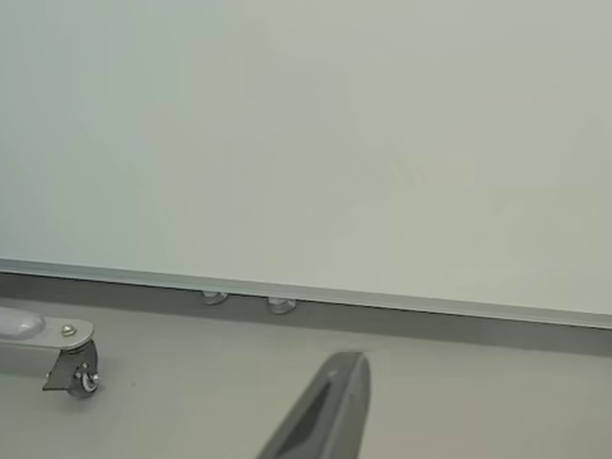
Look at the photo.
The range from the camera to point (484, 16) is 58.2 cm.
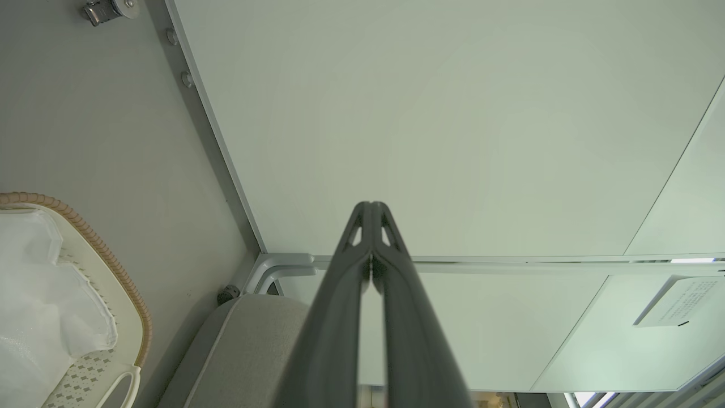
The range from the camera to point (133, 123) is 53.4 cm.
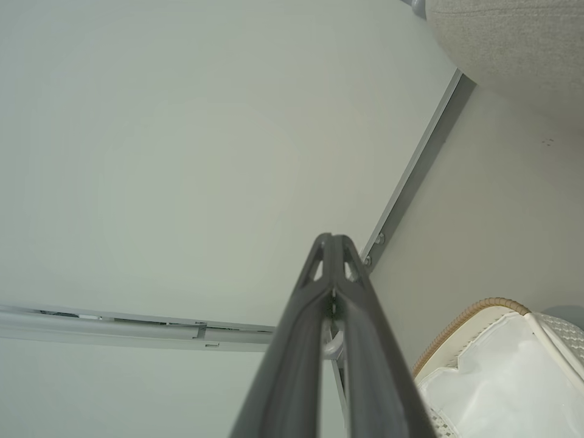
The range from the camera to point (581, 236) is 39.2 cm.
